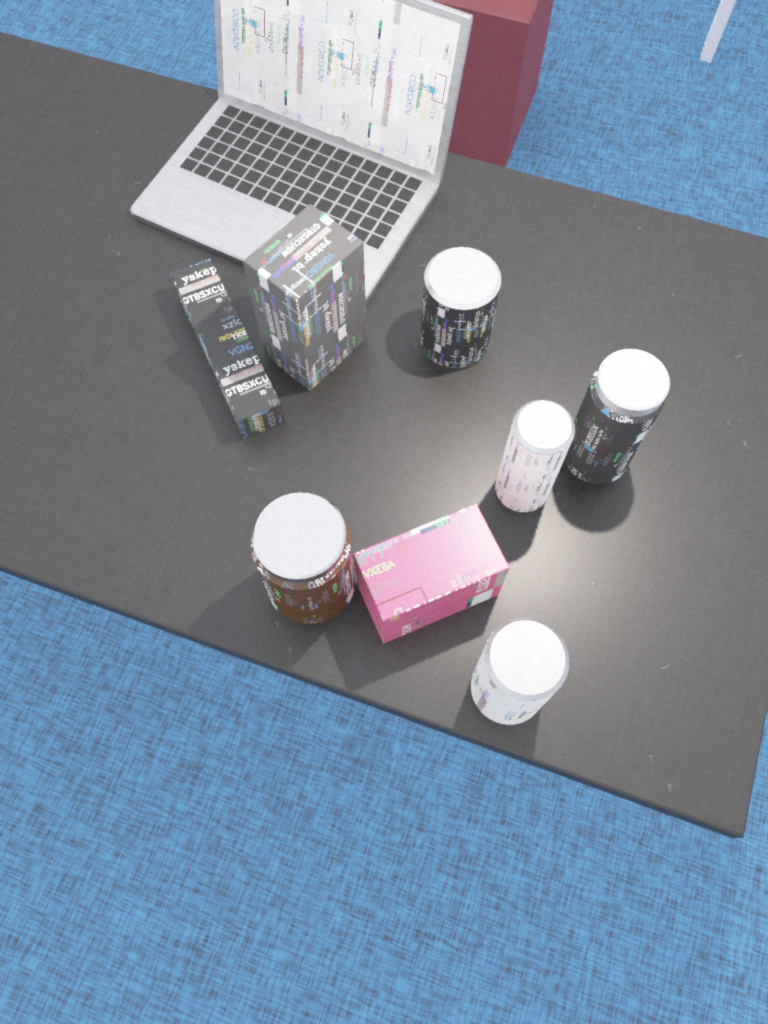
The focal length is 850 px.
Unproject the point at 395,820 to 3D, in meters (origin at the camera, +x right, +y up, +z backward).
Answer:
(0.021, -0.554, -1.524)

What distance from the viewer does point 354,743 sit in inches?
62.06

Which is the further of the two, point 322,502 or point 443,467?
point 443,467

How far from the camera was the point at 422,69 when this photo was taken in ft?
2.942

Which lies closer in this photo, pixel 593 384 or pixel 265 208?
pixel 593 384

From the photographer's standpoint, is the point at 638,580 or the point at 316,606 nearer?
the point at 316,606

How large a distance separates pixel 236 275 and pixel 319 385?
6.80 inches

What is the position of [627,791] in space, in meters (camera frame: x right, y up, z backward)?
(0.211, -0.242, -0.735)

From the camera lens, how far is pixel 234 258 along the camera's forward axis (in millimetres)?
949

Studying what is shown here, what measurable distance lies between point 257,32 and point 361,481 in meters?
0.533

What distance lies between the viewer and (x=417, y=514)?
32.93 inches

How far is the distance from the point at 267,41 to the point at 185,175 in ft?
0.570

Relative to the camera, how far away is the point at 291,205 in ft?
3.189

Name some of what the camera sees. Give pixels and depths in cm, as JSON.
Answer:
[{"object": "jar", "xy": [304, 557], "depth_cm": 68.1}, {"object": "box", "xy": [309, 295], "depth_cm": 76.2}]

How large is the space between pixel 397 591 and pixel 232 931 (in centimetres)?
101.6

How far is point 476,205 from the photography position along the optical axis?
988 mm

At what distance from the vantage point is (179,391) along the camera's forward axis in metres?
0.891

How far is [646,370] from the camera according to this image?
72.6 centimetres
